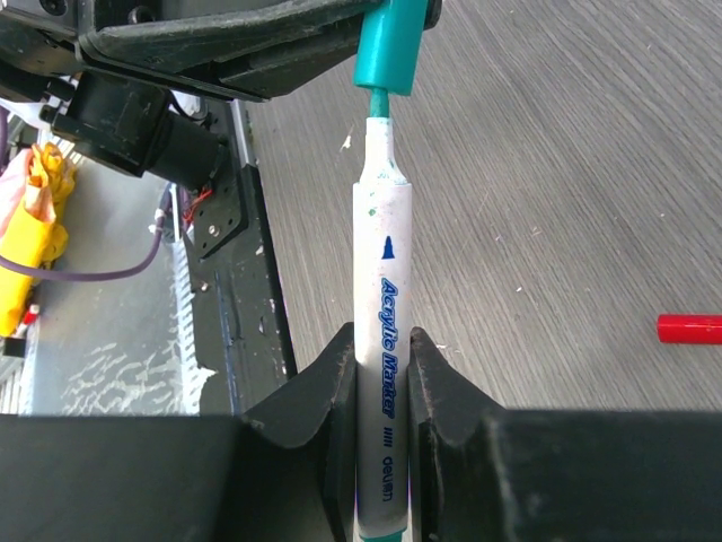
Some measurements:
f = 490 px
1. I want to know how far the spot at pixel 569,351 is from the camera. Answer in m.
Roughly 0.235 m.
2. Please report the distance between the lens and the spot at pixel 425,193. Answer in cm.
It's about 32.4 cm away.
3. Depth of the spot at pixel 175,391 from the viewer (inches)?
It's 17.7 in away.
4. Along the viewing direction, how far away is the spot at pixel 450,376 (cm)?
Roughly 10.0 cm from the viewpoint.
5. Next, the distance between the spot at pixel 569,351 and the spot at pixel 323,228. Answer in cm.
Somewhere around 21.0 cm.
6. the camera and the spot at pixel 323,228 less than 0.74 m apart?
yes
